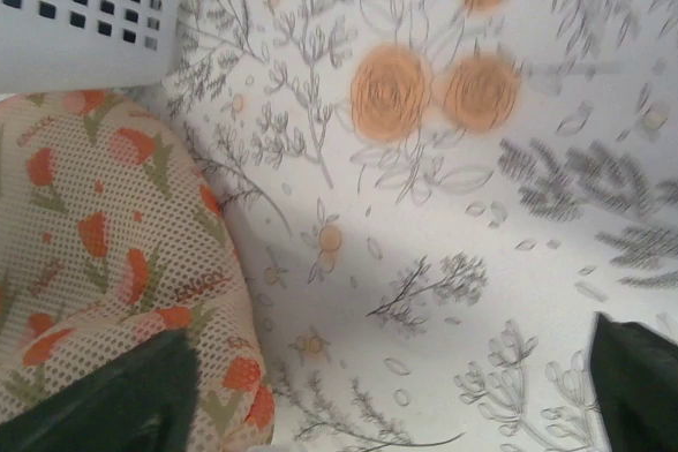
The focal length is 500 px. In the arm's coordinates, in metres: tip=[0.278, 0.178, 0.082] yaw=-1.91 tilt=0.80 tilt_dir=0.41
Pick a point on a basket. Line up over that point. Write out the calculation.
Basket: at (59, 25)
Going straight down, the gripper lands at: (544, 307)
Offset right in the image: about -0.186 m
Offset up in the image: about 0.116 m
Image right, in the arm's axes = (cos(yaw), sin(yaw)) = (cos(-1.91), sin(-1.91)) = (-0.333, -0.943)
Image up, in the arm's axes = (-sin(yaw), cos(yaw)) = (0.943, -0.333)
Move = offset right * image right + offset up * image up = -0.186 * (-0.333, -0.943) + 0.116 * (0.943, -0.333) = (0.171, 0.137) m
New position = tip + move = (0.278, 0.178) + (0.171, 0.137) = (0.449, 0.315) m
Distance to move = sqrt(0.171^2 + 0.137^2) = 0.219 m
Lined up already (within 0.02 m)? 0.219 >= 0.02, so no
